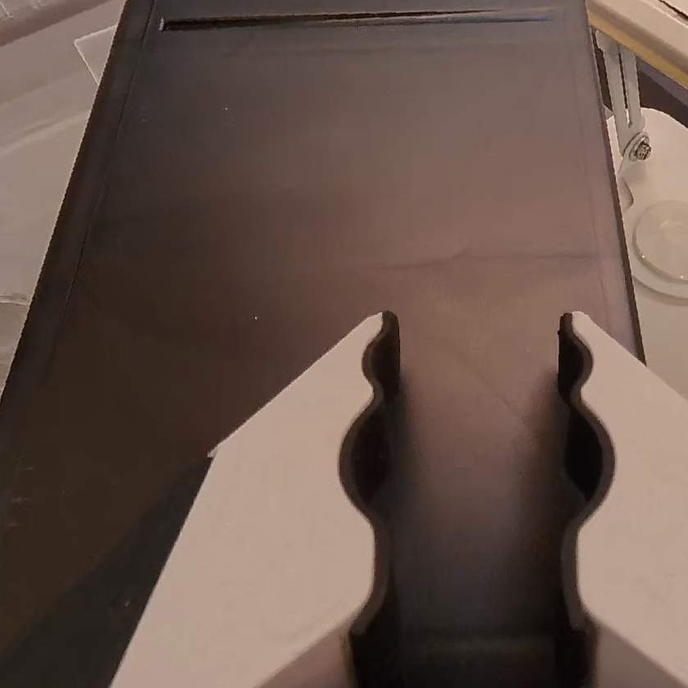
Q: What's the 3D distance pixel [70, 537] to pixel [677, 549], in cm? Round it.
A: 13 cm
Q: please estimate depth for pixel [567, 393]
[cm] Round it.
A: 12 cm
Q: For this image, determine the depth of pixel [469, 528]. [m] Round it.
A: 0.13 m
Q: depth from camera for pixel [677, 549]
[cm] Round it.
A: 7 cm
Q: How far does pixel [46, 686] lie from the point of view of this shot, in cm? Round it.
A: 7 cm
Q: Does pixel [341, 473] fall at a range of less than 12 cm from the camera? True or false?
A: True
